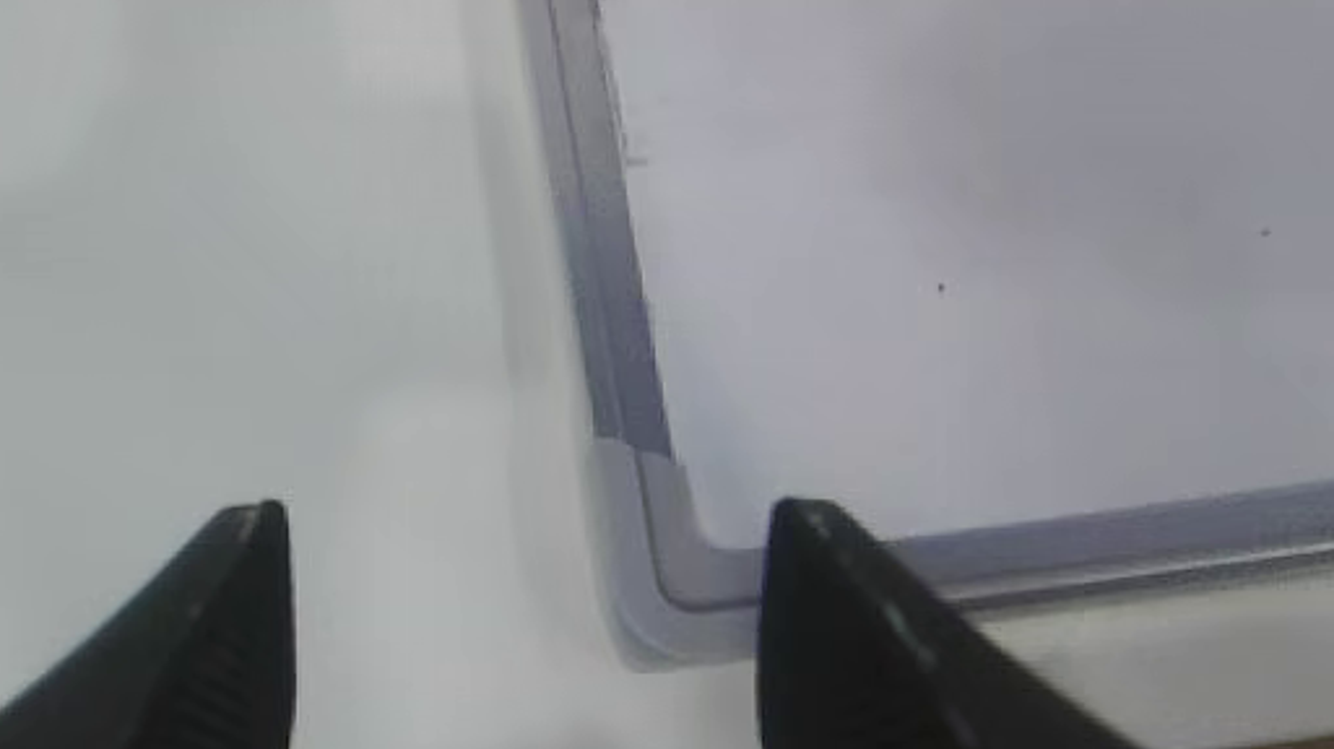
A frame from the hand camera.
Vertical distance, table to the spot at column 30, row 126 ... 0 millimeters
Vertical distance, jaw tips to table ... 168 millimeters
